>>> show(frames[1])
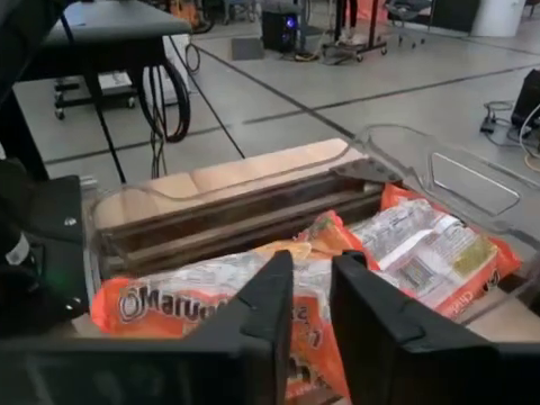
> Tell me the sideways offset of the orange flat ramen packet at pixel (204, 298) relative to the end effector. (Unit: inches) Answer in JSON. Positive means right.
{"right_in": -1.4}
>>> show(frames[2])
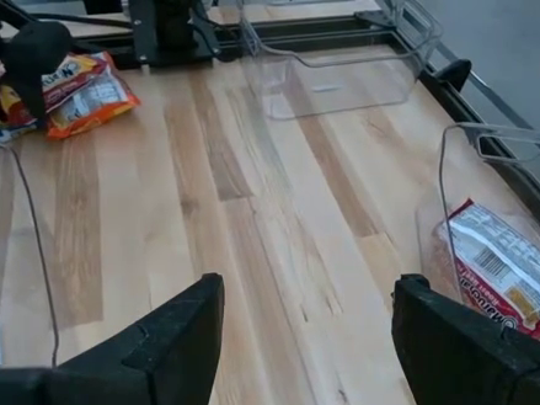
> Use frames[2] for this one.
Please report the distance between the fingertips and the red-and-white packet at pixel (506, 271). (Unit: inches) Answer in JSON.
{"estimate_in": 12.4}
